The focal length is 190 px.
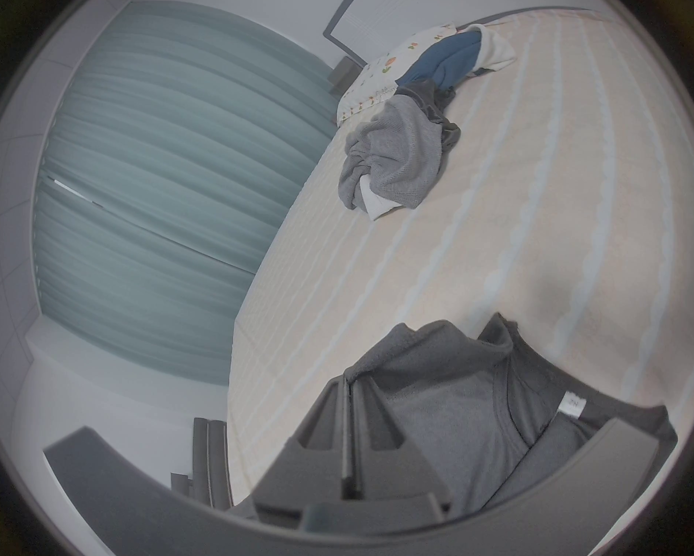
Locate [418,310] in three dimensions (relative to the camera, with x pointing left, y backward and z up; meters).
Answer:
(-0.084, -0.214, -0.038)

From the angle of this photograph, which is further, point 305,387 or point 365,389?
point 305,387

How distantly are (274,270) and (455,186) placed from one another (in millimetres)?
751

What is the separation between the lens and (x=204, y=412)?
1.486m

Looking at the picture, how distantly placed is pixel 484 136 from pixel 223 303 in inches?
72.32

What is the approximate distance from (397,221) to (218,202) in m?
1.362

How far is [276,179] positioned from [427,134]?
4.135 ft

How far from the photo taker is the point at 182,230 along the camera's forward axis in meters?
1.090

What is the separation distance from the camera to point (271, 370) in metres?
0.466

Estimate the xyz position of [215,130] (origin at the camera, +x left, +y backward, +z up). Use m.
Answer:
(0.865, -0.895, 0.969)

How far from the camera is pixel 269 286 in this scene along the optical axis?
2.560 ft

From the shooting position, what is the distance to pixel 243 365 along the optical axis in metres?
0.718

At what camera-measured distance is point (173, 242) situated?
3.583 ft

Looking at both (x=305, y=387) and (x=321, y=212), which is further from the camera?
(x=321, y=212)

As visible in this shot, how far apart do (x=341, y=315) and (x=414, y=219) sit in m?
0.194

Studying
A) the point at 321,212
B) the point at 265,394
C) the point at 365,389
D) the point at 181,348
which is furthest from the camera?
the point at 181,348

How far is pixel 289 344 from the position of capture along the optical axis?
436mm

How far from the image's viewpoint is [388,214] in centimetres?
32.1

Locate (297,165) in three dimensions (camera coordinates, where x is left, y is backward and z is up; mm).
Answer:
(354, -1231, 809)

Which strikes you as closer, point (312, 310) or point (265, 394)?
point (312, 310)

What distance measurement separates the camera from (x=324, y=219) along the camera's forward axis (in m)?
0.547

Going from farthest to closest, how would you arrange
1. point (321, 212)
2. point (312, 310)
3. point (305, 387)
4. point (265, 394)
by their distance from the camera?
point (321, 212), point (265, 394), point (312, 310), point (305, 387)

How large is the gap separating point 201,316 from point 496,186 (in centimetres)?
198.7
